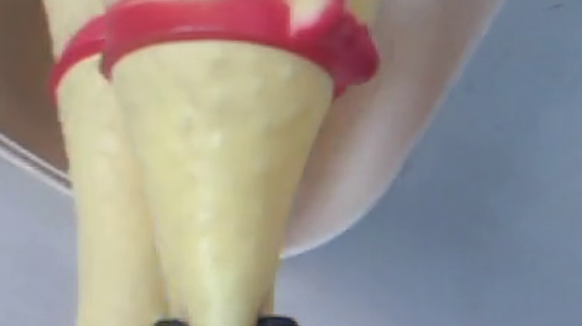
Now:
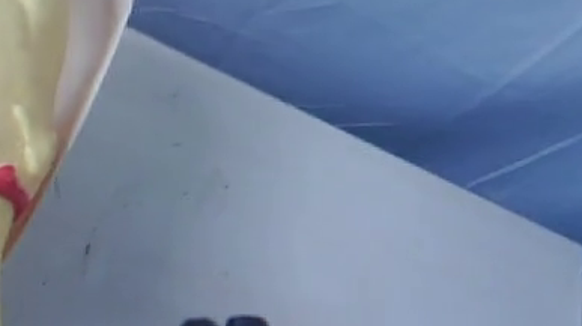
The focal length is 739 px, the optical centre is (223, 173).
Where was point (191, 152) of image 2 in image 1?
[569, 16]
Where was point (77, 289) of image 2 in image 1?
[392, 189]
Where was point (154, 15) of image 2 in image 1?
out of view
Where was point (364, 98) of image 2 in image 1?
out of view
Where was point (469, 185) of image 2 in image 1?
out of view
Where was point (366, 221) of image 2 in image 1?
out of view
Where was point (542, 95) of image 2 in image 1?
out of view
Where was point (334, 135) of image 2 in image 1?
out of view
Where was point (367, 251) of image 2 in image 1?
out of view
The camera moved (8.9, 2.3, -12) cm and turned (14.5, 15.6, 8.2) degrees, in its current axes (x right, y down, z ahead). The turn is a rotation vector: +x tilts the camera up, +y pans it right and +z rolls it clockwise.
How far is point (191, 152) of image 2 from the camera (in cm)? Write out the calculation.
Match in image 1: (569, 16)
Lens distortion: small
Corrected for the turn = (569, 16) rotated by (-14.5, -15.6, -8.2) degrees = (331, 181)
Disparity in x = 331 - 191 = 140 px
Pixels from centre = 331 - 223 = 108 px
Depth = (focal length * move right - pixels from centre * move ahead) / disparity = (739 * 8.9 - 108 * (-12)) / 140 = (6577.1 - (-1296)) / 140 = 7873.1 / 140 = 56.2 cm
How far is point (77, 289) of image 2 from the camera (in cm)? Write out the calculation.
Match in image 1: (392, 189)
Lens distortion: small
Corrected for the turn = (392, 189) rotated by (-14.5, -15.6, -8.2) degrees = (204, 368)
Disparity in x = 204 - 77 = 127 px
Pixels from centre = 204 - 223 = -19 px
Depth = (focal length * move right - pixels from centre * move ahead) / disparity = (739 * 8.9 - (-19) * (-12)) / 127 = (6577.1 - 228) / 127 = 6349.1 / 127 = 50.0 cm
